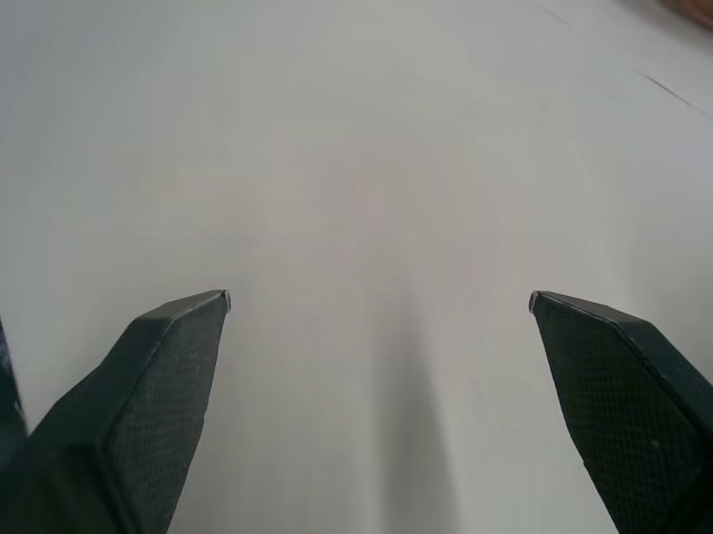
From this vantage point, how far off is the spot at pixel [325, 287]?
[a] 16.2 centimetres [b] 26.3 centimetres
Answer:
[a] 16.2 centimetres
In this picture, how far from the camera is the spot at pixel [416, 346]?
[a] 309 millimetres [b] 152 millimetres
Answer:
[b] 152 millimetres
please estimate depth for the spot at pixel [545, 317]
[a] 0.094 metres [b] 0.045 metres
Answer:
[a] 0.094 metres
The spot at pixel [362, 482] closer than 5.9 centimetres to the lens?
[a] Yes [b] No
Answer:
[b] No
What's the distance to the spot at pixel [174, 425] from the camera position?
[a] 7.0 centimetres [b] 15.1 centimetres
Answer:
[a] 7.0 centimetres
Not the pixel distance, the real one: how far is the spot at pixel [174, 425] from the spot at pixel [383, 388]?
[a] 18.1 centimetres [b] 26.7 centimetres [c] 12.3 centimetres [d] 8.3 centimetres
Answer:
[d] 8.3 centimetres
